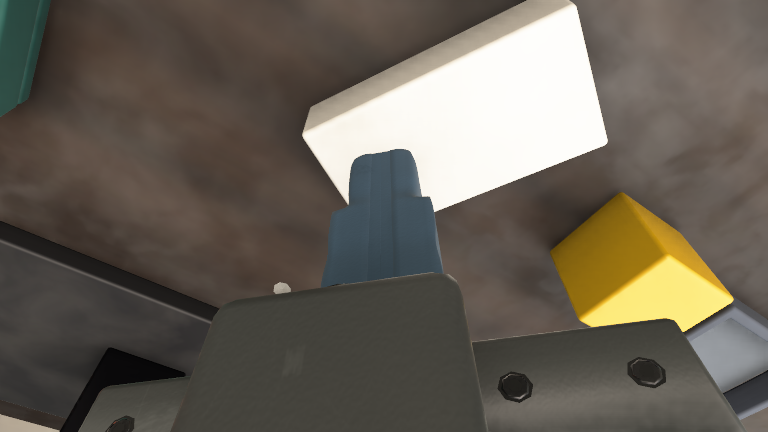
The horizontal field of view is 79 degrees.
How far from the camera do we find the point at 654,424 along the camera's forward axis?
0.058 metres

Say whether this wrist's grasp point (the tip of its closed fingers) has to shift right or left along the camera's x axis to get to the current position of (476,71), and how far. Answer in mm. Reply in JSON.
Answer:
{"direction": "right", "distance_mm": 32}

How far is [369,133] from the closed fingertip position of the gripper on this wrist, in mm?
36

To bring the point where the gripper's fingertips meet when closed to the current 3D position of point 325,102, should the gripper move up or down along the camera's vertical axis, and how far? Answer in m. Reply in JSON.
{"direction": "up", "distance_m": 0.039}

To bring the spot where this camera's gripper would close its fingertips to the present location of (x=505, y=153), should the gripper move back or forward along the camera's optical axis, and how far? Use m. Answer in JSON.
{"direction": "forward", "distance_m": 0.032}

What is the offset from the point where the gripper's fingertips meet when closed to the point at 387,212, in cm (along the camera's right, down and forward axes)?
(-0.1, 0.9, -3.6)

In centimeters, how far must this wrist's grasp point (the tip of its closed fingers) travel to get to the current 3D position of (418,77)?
4.5

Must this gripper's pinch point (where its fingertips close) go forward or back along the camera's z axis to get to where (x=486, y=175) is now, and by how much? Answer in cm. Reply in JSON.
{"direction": "forward", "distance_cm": 3.8}

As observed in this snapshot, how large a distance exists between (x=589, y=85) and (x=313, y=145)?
10.8cm

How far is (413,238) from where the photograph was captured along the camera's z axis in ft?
0.364

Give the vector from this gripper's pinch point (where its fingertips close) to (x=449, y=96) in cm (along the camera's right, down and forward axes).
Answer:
(2.3, -3.5, 1.7)

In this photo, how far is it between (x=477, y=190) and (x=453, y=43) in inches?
2.41

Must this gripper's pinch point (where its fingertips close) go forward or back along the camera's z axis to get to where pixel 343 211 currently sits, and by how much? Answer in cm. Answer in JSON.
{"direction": "back", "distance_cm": 3.3}

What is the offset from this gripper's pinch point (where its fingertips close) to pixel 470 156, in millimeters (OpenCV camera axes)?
(34, -14, 33)

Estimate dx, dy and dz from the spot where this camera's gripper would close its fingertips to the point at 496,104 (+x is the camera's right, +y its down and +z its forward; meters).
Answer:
(0.041, -0.033, 0.019)

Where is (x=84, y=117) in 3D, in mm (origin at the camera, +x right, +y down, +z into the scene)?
(-136, -45, 210)

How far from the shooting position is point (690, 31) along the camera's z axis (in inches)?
7.41

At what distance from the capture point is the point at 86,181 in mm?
230

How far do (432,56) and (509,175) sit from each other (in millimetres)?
59

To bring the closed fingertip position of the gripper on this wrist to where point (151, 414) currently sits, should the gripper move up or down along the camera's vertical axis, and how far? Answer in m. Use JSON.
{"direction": "down", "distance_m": 0.042}
